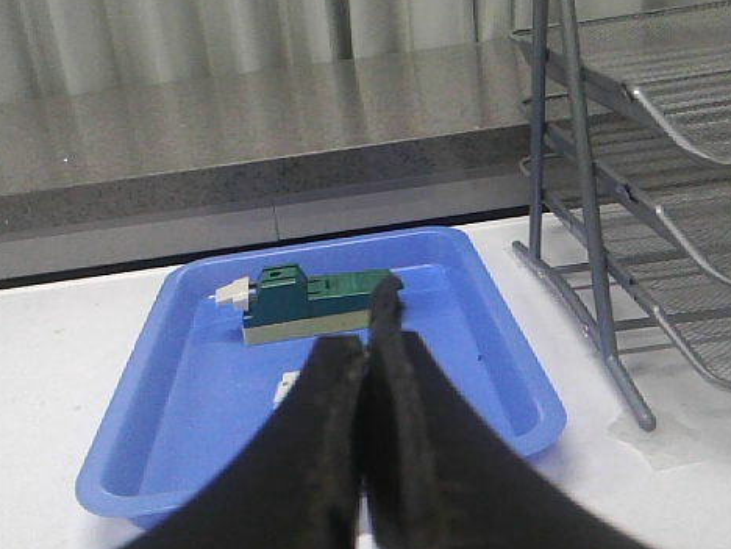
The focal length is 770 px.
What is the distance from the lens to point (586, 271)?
59.5cm

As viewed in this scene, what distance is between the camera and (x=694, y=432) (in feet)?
1.433

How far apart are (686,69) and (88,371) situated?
492 mm

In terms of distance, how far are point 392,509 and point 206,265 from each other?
1.895 ft

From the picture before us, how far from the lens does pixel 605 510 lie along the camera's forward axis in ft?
1.286

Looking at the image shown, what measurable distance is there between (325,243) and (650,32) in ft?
1.081

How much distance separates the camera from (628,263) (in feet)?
1.963

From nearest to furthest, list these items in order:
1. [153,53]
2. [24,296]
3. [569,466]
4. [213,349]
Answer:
[569,466] < [213,349] < [24,296] < [153,53]

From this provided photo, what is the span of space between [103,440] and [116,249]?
1.069 ft

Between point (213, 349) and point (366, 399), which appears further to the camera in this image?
point (213, 349)

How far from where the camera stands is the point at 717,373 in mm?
399

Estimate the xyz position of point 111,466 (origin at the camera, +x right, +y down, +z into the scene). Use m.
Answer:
(-0.136, 0.102, 0.424)

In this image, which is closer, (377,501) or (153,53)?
(377,501)

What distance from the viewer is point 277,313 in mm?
565

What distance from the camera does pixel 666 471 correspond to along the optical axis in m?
0.412

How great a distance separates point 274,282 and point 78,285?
0.253 m

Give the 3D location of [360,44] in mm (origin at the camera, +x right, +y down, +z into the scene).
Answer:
(-9, -357, 1173)

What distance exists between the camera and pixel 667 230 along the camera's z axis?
38.6 centimetres

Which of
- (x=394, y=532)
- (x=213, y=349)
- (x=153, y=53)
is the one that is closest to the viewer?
(x=394, y=532)

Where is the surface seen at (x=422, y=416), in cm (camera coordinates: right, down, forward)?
(0.6, 1.6, 8.7)

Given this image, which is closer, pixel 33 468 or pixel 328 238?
pixel 33 468

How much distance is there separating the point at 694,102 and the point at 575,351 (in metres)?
0.177

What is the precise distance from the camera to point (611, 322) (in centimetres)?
48.9
